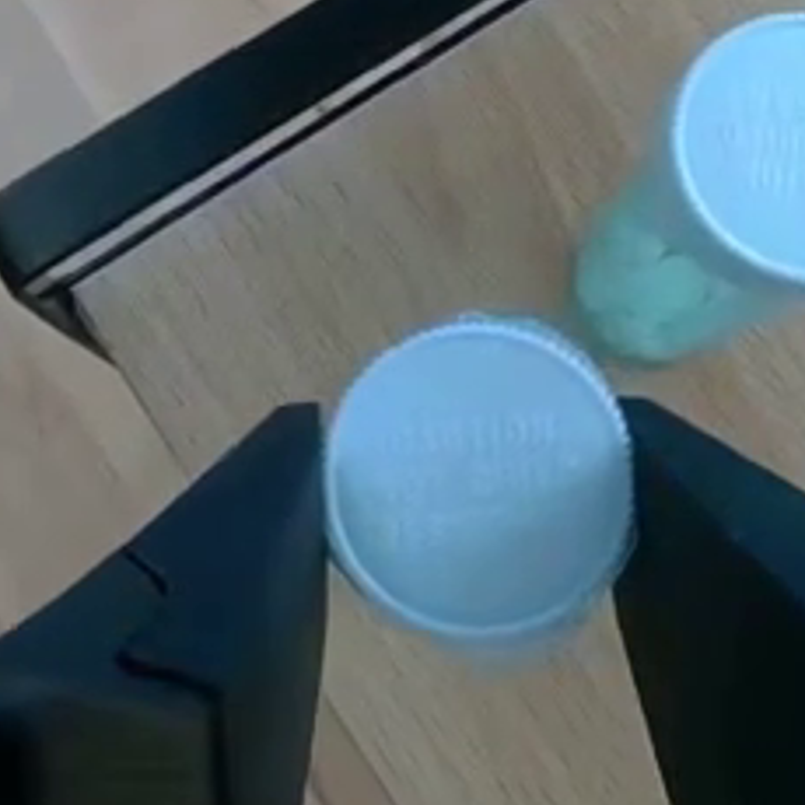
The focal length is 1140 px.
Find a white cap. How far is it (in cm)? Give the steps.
Position in the image: (474, 449)
Opposite edges: (479, 316), (479, 652)
Size in pixels = 652 - 316 = 336 px
Real size ~ 2.7 cm
Depth = focal length * real size / size in pixels = 1140 * 2.7 / 336 = 9.2 cm
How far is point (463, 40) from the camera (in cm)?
16.9
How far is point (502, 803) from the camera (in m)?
0.145
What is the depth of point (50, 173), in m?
0.129
